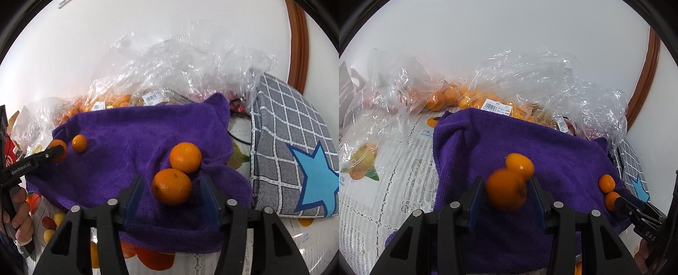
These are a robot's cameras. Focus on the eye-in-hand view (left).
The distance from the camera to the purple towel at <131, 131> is 9.4 in.
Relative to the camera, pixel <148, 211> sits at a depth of 5.0 in.
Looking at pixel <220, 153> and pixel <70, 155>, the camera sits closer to pixel <220, 153>.
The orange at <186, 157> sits 5.9 in from the camera.
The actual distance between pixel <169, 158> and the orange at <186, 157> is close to 0.9 in.
